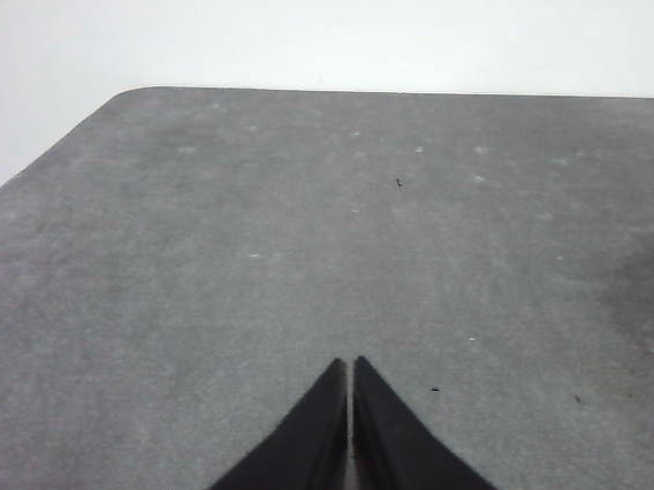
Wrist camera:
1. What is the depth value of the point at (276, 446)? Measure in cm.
Roughly 8.4 cm from the viewpoint.
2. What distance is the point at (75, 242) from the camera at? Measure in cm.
It's about 38.2 cm away.
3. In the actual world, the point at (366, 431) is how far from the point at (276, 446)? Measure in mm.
About 17 mm, straight-line.
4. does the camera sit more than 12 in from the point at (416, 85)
yes
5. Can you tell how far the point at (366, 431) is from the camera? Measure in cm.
Somewhere near 9.2 cm.
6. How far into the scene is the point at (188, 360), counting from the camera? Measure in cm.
Around 28.6 cm.
